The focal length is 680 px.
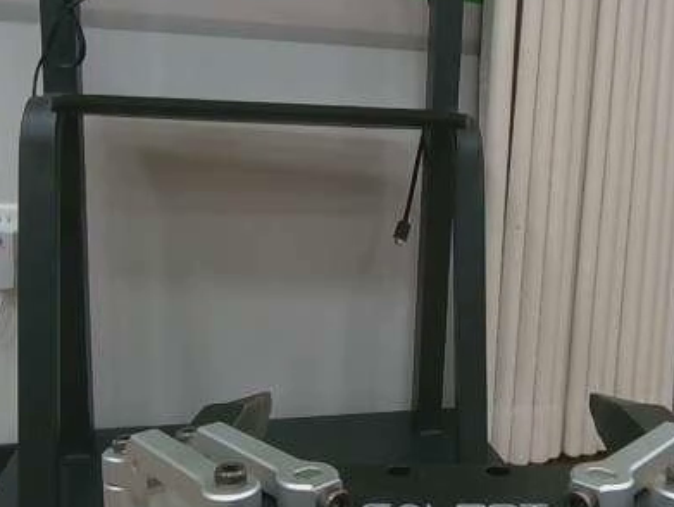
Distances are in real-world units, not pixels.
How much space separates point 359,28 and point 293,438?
646 mm

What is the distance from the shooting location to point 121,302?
107.0cm

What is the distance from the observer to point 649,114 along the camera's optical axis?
104.0 cm

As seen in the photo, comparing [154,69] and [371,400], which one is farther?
[371,400]

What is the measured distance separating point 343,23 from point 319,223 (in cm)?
31.9

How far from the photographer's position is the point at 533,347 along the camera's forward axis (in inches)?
42.29

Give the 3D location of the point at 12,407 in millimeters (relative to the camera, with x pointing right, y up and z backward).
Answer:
(-488, -234, -1064)

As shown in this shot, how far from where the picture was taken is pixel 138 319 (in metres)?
1.079

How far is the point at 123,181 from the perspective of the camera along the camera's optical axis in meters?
1.038

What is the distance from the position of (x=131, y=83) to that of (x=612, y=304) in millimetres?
832

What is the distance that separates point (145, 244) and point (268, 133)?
0.829 ft

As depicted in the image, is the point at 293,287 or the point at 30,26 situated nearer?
the point at 30,26

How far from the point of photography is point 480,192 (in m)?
0.860

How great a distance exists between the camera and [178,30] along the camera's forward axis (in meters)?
1.015

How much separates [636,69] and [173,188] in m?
0.746

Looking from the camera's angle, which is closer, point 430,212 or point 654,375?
point 430,212

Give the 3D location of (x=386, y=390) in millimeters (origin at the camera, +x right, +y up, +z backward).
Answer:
(90, -243, -1191)

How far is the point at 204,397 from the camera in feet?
3.680

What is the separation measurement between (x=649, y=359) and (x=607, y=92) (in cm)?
46.5

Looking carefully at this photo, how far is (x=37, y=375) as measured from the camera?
0.771m

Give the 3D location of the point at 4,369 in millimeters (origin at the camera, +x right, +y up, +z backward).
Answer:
(-494, -174, -1051)
